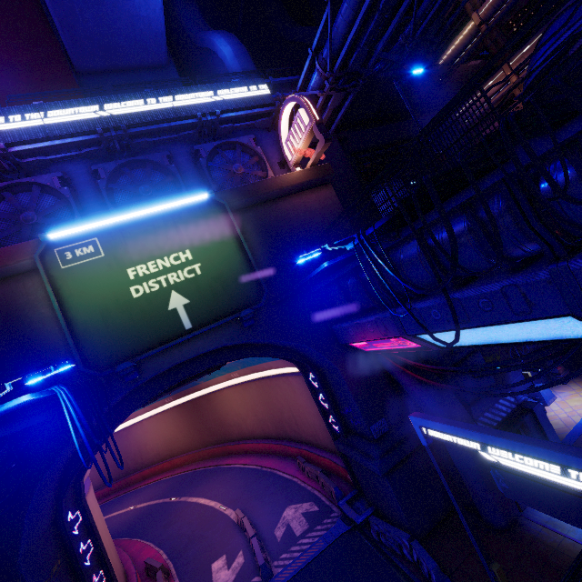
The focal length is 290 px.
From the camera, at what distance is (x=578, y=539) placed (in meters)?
10.5

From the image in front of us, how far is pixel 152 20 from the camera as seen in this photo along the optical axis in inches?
880

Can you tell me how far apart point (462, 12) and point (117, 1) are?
27103mm

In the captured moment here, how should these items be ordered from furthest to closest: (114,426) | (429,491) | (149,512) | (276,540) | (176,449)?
(176,449) → (149,512) → (276,540) → (429,491) → (114,426)

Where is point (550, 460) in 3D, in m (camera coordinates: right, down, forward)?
(4.99, 3.26, 5.59)

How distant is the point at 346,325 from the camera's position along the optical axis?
13195mm

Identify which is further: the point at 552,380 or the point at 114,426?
the point at 552,380

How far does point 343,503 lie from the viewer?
17.5 m

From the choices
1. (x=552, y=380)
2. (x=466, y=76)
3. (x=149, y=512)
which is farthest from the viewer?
(x=149, y=512)

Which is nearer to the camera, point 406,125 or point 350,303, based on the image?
point 350,303

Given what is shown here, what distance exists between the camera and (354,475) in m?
18.0

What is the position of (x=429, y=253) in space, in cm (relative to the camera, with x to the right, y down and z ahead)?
(373, -102, 783)

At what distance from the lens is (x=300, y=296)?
14609mm

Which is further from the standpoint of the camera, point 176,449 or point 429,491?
point 176,449

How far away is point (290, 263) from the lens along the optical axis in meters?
14.9

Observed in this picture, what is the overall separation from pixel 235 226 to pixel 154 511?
32.3m

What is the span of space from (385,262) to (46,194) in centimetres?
1704

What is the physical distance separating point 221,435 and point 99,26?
40.2 metres

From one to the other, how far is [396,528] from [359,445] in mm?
3618

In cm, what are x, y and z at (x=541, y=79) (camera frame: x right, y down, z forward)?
(1069, -902, 1241)

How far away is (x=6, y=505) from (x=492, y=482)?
1807cm

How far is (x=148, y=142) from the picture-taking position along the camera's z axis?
52.9ft

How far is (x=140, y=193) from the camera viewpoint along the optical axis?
15.5 m
